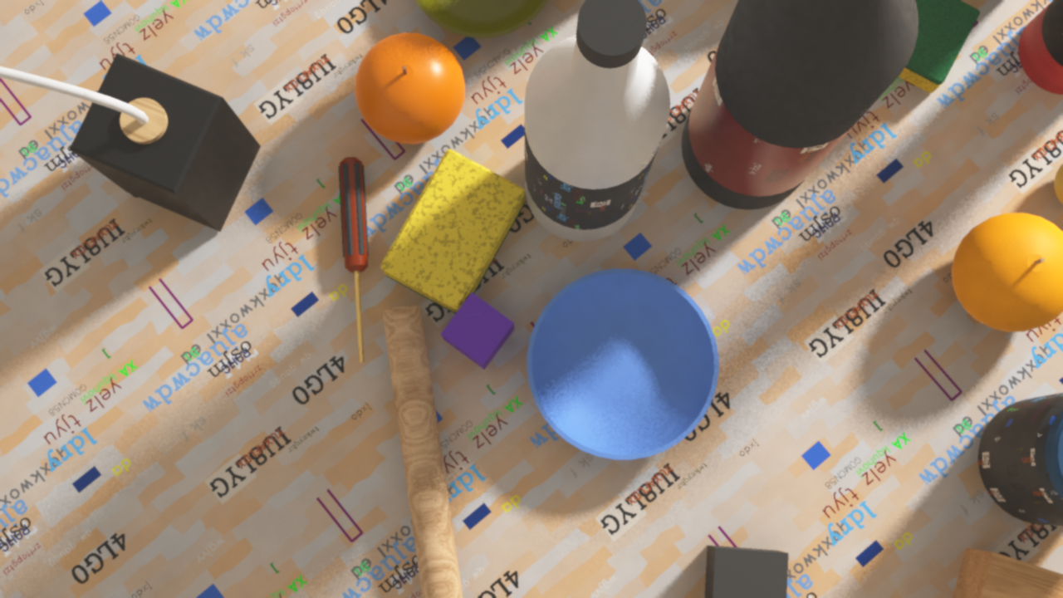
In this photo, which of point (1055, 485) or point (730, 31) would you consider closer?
point (730, 31)

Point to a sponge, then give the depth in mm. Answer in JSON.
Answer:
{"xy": [453, 231], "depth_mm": 812}

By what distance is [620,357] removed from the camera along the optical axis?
82.8cm

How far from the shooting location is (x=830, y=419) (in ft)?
2.711

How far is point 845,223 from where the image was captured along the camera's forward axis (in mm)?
845

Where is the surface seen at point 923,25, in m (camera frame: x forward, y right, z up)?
(0.840, 0.258, 0.180)

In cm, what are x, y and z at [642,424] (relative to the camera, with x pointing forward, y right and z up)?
(81.8, 7.1, -8.1)

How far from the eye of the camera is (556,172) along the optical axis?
683 mm

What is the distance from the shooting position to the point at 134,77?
2.436 ft

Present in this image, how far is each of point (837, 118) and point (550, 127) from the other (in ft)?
0.473

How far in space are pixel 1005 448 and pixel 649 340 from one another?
0.744 feet

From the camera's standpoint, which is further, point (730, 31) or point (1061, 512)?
point (1061, 512)

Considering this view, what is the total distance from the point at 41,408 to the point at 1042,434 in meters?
0.615

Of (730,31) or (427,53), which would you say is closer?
(730,31)

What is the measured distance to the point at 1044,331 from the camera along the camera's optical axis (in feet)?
2.740

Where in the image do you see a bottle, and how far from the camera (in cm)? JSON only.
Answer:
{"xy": [594, 123], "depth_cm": 62.5}

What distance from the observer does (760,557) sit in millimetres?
778

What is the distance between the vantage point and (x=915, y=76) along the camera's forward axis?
2.773 feet

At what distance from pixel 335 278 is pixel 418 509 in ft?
0.533
